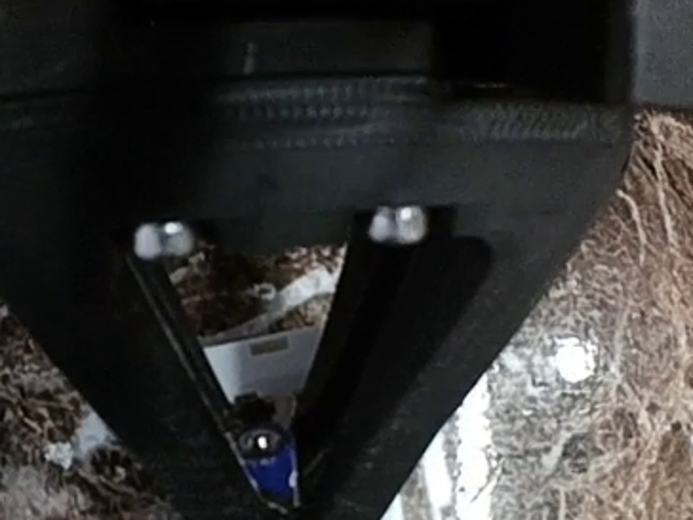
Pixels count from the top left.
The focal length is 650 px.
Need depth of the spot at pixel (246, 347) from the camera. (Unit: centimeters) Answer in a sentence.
The camera sees the spot at pixel (246, 347) at a depth of 11.6 centimeters.
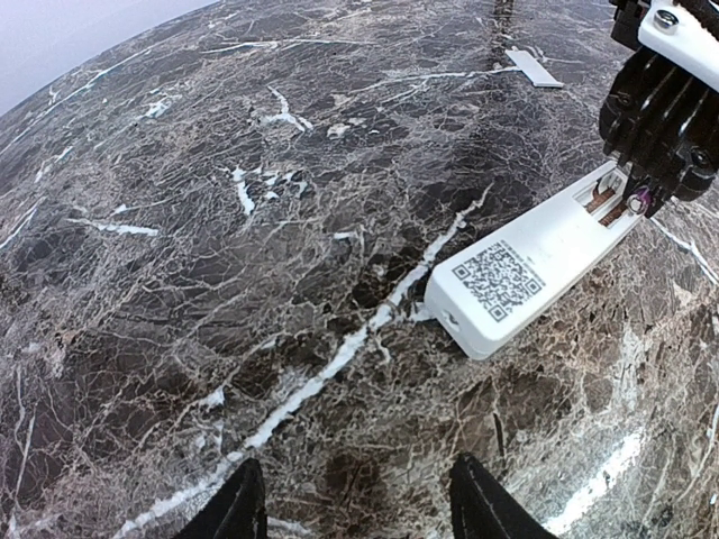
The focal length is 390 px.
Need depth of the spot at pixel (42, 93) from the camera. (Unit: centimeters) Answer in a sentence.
The camera sees the spot at pixel (42, 93) at a depth of 33.9 centimeters.
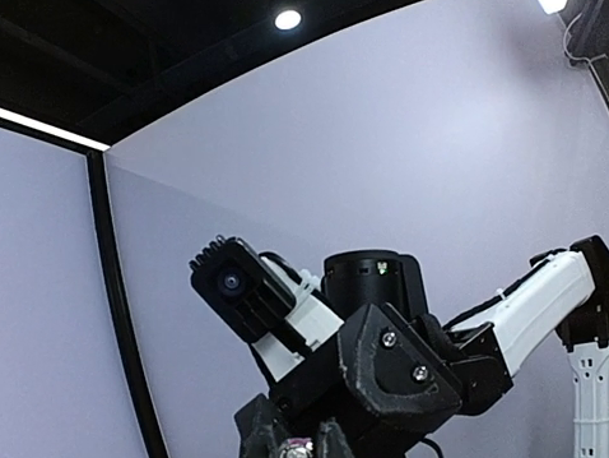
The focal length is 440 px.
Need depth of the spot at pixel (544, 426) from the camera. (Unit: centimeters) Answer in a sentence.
The camera sees the spot at pixel (544, 426) at a depth of 59.8 centimeters.
